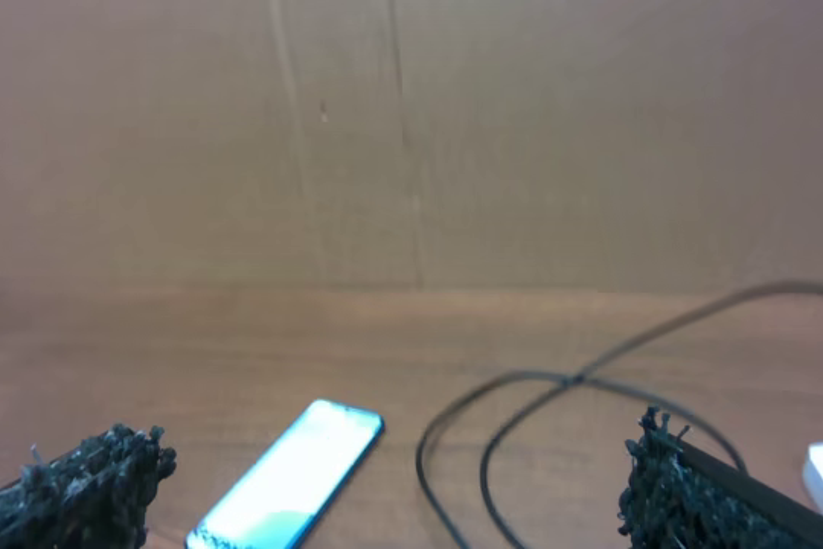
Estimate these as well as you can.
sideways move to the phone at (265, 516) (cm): left 9.4
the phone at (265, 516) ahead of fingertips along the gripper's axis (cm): 17.2
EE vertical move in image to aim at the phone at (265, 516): down
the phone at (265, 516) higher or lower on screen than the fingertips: lower
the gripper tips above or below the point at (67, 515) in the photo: above
